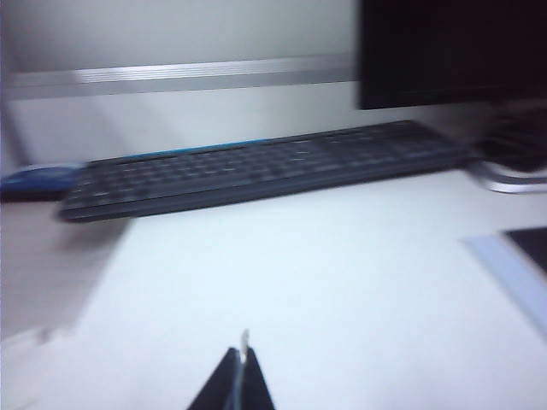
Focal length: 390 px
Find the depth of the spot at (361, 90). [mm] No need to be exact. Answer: about 402 millimeters
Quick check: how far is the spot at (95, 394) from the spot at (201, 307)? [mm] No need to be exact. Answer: about 80 millimeters
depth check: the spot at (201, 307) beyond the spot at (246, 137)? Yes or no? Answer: no
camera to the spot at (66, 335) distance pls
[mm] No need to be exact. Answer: about 310 millimeters
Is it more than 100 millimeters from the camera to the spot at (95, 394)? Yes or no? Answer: yes
